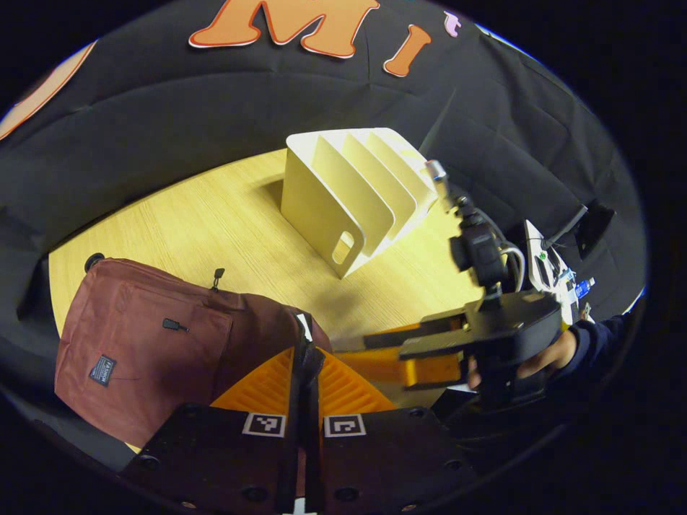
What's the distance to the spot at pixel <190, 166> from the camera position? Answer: It's roughly 41 centimeters from the lens.
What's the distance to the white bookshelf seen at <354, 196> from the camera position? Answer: It's roughly 43 centimeters from the lens.
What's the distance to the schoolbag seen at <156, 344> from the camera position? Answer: It's roughly 19 centimeters from the lens.
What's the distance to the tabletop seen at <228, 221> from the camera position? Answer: It's roughly 42 centimeters from the lens.
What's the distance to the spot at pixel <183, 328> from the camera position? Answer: It's roughly 22 centimeters from the lens.
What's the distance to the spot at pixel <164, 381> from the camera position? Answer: It's roughly 18 centimeters from the lens.
